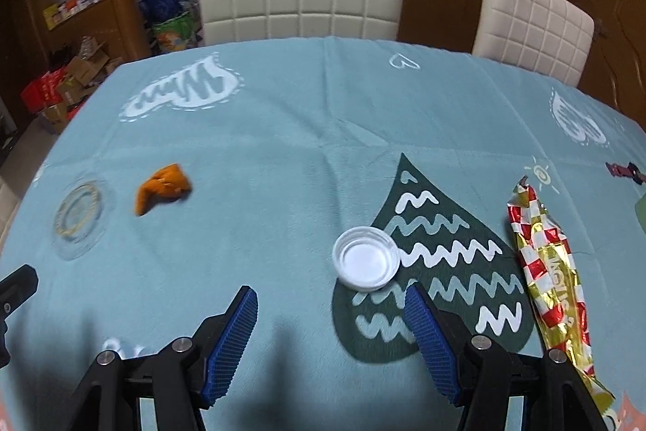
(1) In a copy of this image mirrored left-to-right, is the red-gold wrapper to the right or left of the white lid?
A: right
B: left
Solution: B
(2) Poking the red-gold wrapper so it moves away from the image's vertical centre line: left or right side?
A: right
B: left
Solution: B
